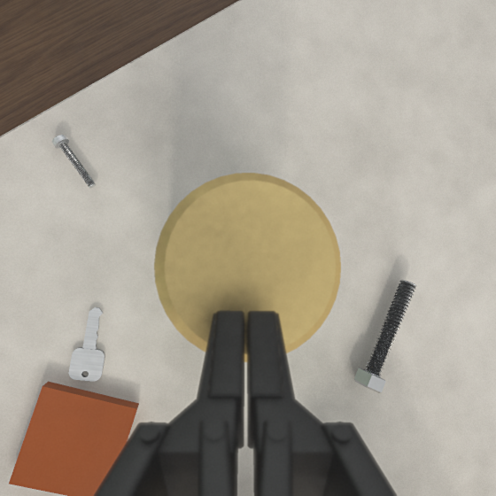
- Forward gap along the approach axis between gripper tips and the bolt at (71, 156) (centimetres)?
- 13.2 centimetres
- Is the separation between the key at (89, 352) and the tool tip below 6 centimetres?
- no
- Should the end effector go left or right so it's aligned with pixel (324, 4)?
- right
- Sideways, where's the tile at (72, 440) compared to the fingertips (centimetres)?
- 10.3 centimetres left
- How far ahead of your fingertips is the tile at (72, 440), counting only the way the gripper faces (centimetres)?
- 3.0 centimetres
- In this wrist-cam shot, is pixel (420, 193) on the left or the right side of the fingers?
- right
